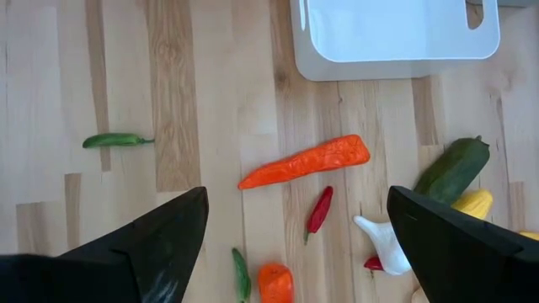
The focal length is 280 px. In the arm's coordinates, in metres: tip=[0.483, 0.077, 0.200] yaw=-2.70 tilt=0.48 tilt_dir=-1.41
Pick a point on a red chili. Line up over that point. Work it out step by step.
Red chili: pixel (317, 218)
Spot straight below the gripper: (258, 187)
Error right in the image ≈ 0.066 m
Error up in the image ≈ -0.034 m
Image right, in the arm's axes = (cos(yaw), sin(yaw)) = (cos(-2.70), sin(-2.70)) = (-0.904, -0.427)
Image up, in the arm's axes = (-sin(yaw), cos(yaw)) = (0.427, -0.904)
Move = error right × image right + error up × image up = 0.066 × (-0.904, -0.427) + (-0.034) × (0.427, -0.904) = (-0.074, 0.003) m
Goal = tip + move = (0.483, 0.077) + (-0.074, 0.003) = (0.409, 0.080) m
Distance to move = √((-0.074)² + 0.003²) = 0.074 m
Lined up to begin with (within 0.02 m)? 0.074 ≥ 0.02, so no
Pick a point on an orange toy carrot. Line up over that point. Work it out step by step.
Orange toy carrot: pixel (275, 280)
Spot straight below the gripper: (258, 187)
Error right in the image ≈ 0.016 m
Error up in the image ≈ -0.092 m
Image right, in the arm's axes = (cos(yaw), sin(yaw)) = (cos(-2.70), sin(-2.70)) = (-0.904, -0.427)
Image up, in the arm's axes = (-sin(yaw), cos(yaw)) = (0.427, -0.904)
Move = error right × image right + error up × image up = 0.016 × (-0.904, -0.427) + (-0.092) × (0.427, -0.904) = (-0.054, 0.076) m
Goal = tip + move = (0.483, 0.077) + (-0.054, 0.076) = (0.429, 0.153) m
Distance to move = √((-0.054)² + 0.076²) = 0.093 m
Lined up to begin with (within 0.02 m)? 0.093 ≥ 0.02, so no
